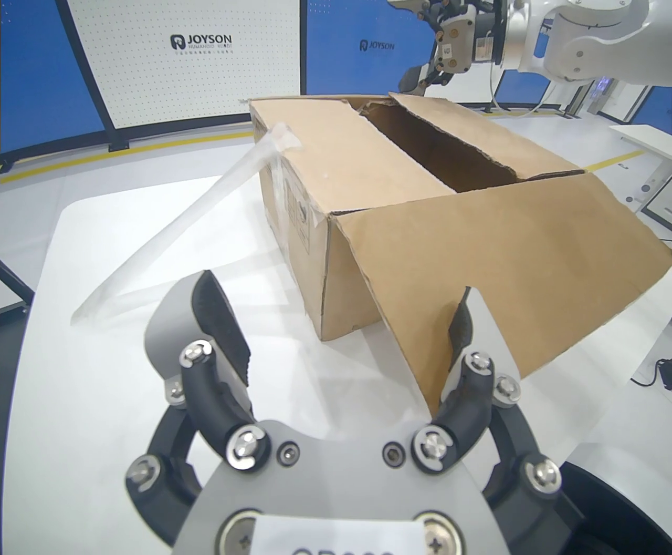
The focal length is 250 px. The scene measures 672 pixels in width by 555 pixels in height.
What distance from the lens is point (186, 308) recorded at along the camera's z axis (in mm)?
85

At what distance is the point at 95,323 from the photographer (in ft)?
0.852

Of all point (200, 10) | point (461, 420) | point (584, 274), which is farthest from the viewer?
point (200, 10)

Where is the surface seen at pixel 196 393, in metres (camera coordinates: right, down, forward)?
(-0.041, 0.033, 0.069)

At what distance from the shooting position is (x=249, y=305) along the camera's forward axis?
29.4cm

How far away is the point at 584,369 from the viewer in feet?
0.908

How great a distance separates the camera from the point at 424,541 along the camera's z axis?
1.74 inches

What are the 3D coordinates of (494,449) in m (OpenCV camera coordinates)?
(0.138, 0.154, 0.215)

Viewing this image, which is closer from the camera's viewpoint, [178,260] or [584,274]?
[584,274]

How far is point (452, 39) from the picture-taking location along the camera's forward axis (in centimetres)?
30.4

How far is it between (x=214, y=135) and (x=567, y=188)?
2.438 m

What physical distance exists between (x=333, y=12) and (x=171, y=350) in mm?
2683

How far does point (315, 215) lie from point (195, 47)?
7.636ft

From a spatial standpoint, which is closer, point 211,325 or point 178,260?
point 211,325

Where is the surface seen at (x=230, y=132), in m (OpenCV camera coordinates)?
(-0.920, -1.221, 2.058)

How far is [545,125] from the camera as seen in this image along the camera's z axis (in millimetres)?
2917

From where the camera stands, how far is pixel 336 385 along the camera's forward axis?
247mm

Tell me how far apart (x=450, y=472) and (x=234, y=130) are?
8.474ft

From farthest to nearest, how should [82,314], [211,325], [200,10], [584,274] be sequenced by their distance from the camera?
[200,10]
[82,314]
[584,274]
[211,325]

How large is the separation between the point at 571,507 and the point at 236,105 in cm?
275.4

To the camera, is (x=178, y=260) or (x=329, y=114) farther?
(x=178, y=260)

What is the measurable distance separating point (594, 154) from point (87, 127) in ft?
15.465

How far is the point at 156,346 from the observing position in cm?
8.0
